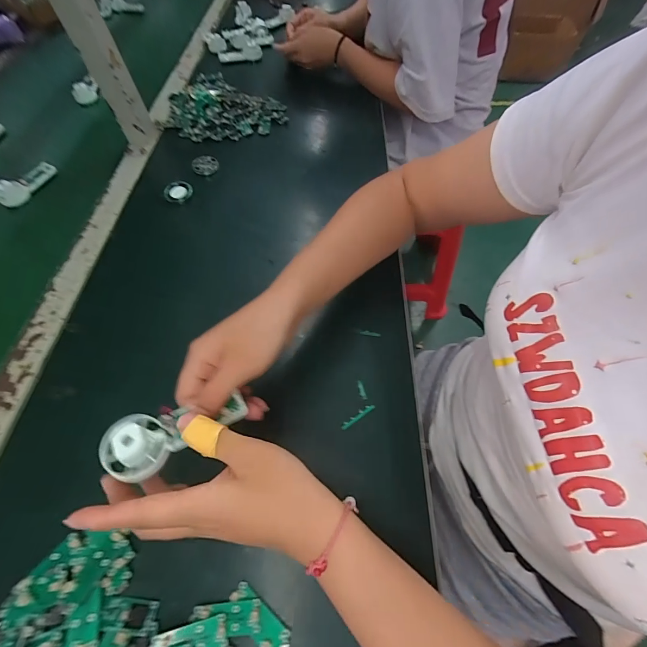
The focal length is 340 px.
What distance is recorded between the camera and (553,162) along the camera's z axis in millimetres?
212

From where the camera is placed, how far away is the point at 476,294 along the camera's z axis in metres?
1.266

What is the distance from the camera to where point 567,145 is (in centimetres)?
20.1

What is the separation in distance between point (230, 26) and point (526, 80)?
1.654 m

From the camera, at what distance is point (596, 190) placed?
19.2 cm

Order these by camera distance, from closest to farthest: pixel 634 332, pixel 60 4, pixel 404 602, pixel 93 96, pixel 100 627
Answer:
pixel 634 332, pixel 404 602, pixel 100 627, pixel 60 4, pixel 93 96

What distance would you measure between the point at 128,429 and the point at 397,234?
0.986 ft

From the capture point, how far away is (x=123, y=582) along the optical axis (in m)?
0.284

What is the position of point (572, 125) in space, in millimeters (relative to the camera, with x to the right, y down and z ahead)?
(152, -122, 195)

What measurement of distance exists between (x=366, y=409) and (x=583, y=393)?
19.0cm

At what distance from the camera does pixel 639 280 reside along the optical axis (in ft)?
0.551

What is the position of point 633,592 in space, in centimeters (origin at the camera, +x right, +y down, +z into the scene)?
(14.6, 12.5, 17.1)

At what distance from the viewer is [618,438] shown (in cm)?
17.4

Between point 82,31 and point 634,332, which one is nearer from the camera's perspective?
point 634,332

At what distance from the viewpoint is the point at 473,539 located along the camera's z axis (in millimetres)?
388

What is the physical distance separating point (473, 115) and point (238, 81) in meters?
0.511

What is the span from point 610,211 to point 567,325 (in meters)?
0.067

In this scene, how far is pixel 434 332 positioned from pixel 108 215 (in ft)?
3.480

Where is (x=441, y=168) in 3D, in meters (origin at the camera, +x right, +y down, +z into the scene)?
(0.117, -0.155, 0.323)

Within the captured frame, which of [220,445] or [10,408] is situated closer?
[220,445]

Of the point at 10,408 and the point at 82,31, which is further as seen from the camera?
the point at 82,31

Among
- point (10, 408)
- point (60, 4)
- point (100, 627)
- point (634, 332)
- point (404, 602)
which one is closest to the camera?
point (634, 332)

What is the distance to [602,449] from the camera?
179mm
